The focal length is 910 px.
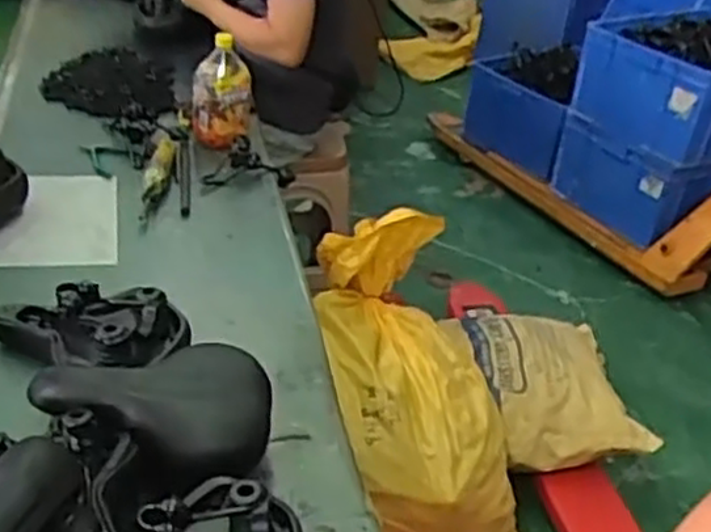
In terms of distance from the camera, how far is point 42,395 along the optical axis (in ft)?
3.082

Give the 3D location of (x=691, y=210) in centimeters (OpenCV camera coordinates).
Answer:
(99.5, -16.4, 277.3)

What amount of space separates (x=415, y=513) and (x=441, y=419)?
7.08 inches

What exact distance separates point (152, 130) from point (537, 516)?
1160mm

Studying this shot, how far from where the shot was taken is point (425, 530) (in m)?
1.675

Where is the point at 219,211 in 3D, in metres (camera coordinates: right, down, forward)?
(-0.230, -0.092, 1.543)

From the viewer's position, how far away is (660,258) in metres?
2.802

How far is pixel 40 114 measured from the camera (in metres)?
1.704

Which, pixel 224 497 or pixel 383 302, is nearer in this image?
pixel 224 497

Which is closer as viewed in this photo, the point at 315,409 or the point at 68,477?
the point at 68,477

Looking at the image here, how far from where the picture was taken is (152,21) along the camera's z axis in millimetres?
2196

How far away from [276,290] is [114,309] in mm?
304

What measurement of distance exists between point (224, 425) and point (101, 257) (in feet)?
1.671

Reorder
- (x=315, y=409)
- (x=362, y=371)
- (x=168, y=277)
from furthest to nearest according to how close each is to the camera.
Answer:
(x=362, y=371)
(x=168, y=277)
(x=315, y=409)

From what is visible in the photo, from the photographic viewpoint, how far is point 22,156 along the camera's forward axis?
1485mm

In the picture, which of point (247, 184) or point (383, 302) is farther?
point (383, 302)

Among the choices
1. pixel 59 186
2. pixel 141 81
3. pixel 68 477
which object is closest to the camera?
pixel 68 477

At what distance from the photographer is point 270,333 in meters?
1.232

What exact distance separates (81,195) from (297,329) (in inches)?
19.31

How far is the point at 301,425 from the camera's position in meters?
1.075

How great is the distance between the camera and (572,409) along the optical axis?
1973 mm

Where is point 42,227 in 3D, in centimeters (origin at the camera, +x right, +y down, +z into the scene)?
(-48.2, -6.0, 138.7)

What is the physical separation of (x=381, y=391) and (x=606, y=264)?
141.0 cm
